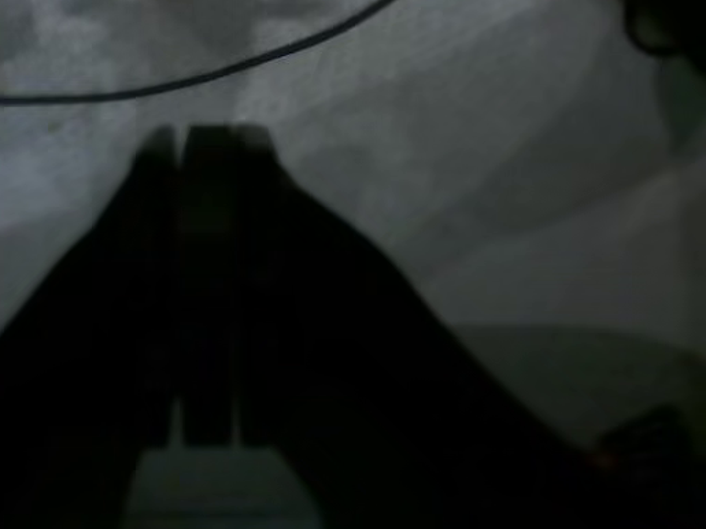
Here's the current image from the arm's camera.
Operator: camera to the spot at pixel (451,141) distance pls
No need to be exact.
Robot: 0.56 meters
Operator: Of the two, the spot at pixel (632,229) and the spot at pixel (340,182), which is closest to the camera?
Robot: The spot at pixel (340,182)
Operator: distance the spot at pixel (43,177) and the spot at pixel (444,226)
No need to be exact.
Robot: 0.32 meters
